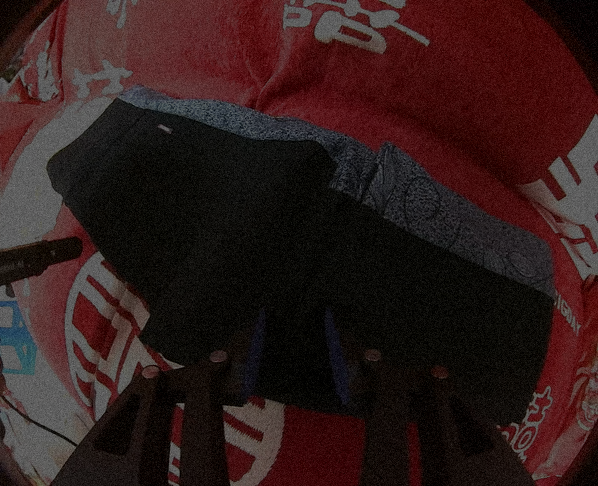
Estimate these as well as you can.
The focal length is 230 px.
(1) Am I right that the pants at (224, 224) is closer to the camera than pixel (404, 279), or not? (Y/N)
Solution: N
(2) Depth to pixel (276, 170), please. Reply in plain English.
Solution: 16.0 centimeters.
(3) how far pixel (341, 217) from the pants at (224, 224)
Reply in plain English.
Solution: About 7.9 centimeters.
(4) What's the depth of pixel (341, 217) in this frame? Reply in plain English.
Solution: The depth is 14.6 centimeters.
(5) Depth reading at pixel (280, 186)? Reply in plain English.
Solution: 15.4 centimeters or so.
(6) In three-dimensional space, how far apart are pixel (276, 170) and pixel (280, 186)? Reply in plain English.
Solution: It's about 1.6 centimeters.
